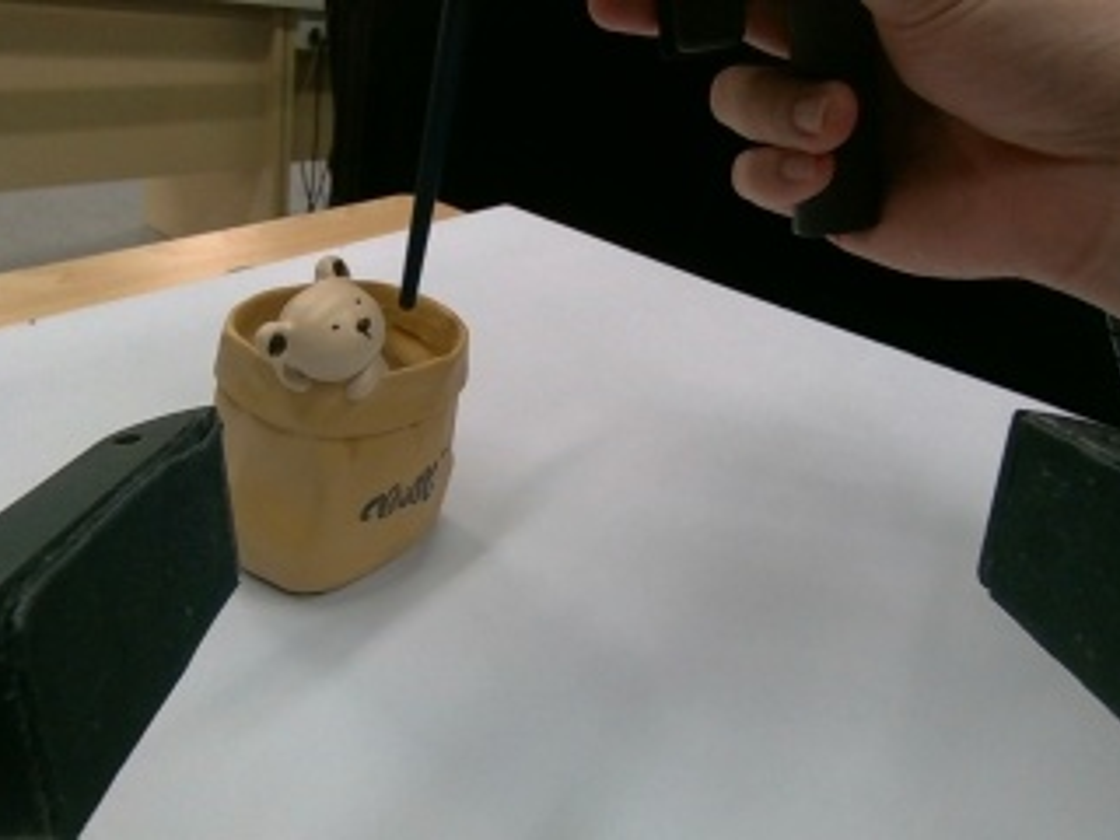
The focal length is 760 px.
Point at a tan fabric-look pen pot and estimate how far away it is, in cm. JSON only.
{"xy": [334, 460], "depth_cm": 21.7}
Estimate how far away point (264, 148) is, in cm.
185.3
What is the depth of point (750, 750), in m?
0.224
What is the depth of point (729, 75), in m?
0.230
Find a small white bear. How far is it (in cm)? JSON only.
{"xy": [320, 341], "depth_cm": 19.1}
